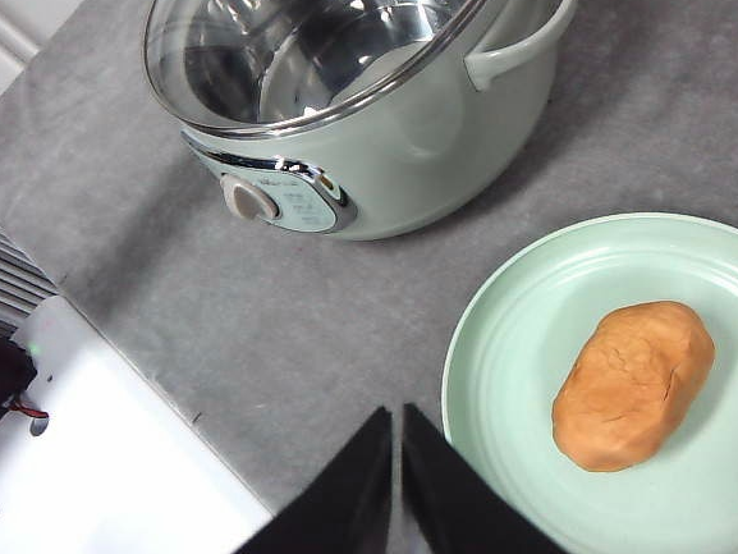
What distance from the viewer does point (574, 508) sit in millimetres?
290

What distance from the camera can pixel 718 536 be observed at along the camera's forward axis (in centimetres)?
25.8

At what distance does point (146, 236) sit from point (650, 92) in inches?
16.29

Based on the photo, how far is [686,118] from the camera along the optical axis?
1.173 feet

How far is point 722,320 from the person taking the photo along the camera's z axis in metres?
0.298

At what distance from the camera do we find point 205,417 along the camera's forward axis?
41.2 cm

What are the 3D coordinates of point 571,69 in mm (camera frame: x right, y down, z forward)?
(143, -147, 408)

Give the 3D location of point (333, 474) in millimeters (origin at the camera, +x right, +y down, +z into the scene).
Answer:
(-6, 32, 93)

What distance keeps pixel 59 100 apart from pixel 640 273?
644 mm

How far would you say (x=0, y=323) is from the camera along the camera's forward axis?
1563 mm

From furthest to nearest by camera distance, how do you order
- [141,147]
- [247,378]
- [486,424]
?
[141,147], [247,378], [486,424]

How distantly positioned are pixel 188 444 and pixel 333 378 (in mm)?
115

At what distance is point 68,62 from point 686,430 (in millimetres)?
740

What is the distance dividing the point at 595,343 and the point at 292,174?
18.4 centimetres

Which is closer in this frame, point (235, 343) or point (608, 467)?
point (608, 467)

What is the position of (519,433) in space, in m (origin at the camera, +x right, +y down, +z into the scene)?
(0.083, 0.086, 0.316)

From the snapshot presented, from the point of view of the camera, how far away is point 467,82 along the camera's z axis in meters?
0.302

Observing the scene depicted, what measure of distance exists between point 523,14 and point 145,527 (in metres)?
0.393

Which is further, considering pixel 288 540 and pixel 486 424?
pixel 486 424

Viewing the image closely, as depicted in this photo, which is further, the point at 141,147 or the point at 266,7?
the point at 141,147

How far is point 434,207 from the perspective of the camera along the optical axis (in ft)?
1.195

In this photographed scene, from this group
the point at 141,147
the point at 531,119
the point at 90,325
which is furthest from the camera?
the point at 141,147

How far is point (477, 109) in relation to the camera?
0.318m
